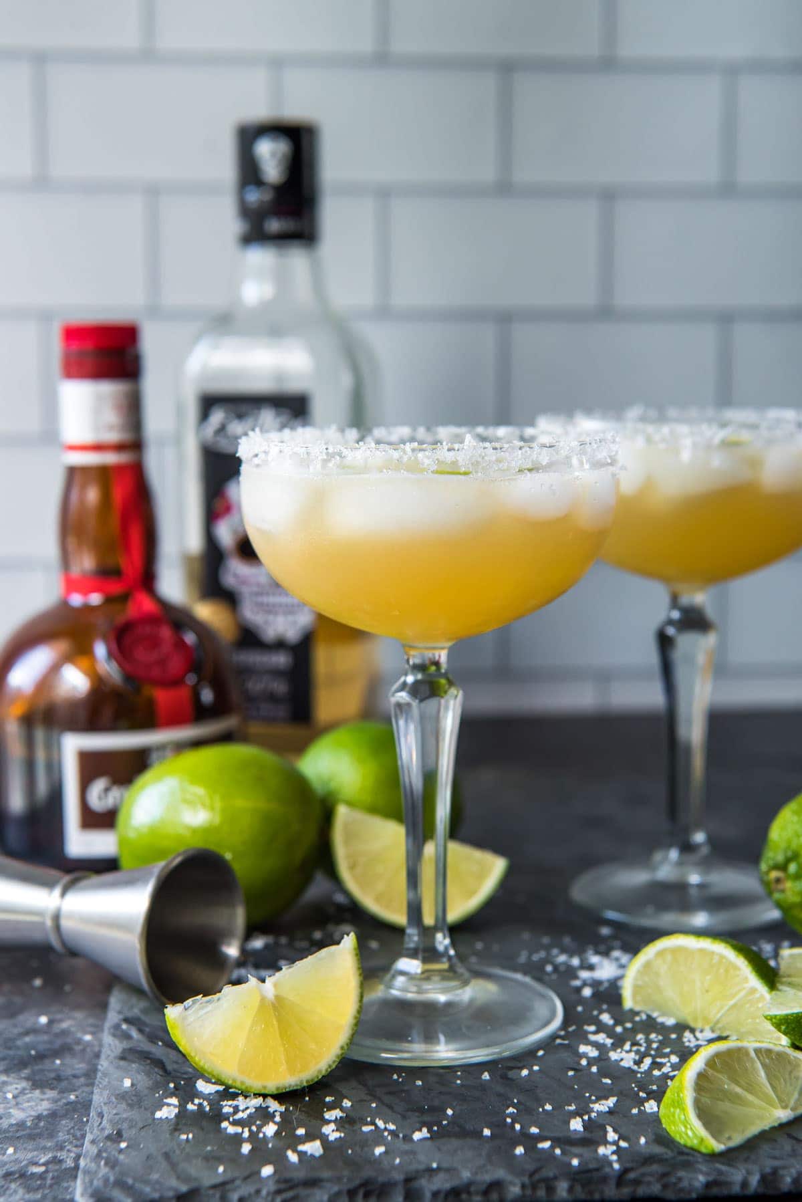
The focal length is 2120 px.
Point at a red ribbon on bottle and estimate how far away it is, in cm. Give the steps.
Location: (143, 608)
Opposite edges: (107, 466), (170, 724)
Size in pixels = √((170 - 107)² + (724 - 466)²) = 266 px
Real size ≈ 9.0 cm
Depth = focal length · real size / size in pixels = 2120 · 9.0 / 266 = 71.7 cm
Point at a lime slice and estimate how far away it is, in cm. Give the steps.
Location: (275, 1023)
Opposite edges: (186, 1057), (359, 989)
Size in pixels = √((359 - 186)² + (1057 - 989)²) = 186 px
Real size ≈ 5.0 cm
Depth = focal length · real size / size in pixels = 2120 · 5.0 / 186 = 57.0 cm
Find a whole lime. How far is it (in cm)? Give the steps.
Location: (227, 820)
Opposite edges: (129, 791), (319, 846)
Size in pixels = √((319 - 129)² + (846 - 791)²) = 198 px
Real size ≈ 6.2 cm
Depth = focal length · real size / size in pixels = 2120 · 6.2 / 198 = 66.4 cm
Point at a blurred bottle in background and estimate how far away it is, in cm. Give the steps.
Location: (273, 390)
Opposite edges: (269, 120), (273, 745)
Size in pixels = √((273 - 269)² + (745 - 120)²) = 625 px
Real size ≈ 25.8 cm
Depth = focal length · real size / size in pixels = 2120 · 25.8 / 625 = 87.5 cm
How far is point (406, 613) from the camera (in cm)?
59.4
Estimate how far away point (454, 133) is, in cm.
94.8
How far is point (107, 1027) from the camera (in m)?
0.610
